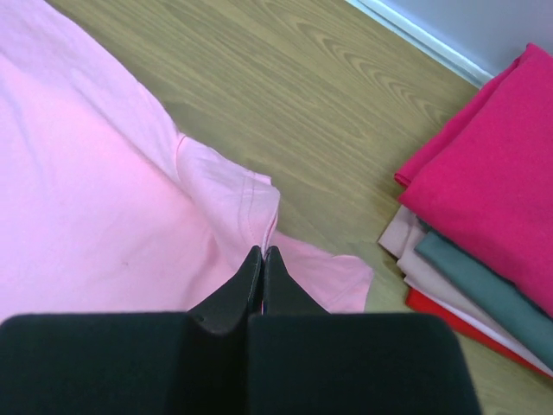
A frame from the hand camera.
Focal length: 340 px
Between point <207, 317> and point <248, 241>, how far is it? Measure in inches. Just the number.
5.8
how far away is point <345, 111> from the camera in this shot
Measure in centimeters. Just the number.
37.2
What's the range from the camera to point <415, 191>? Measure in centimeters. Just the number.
28.7
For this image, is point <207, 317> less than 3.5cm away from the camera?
No.
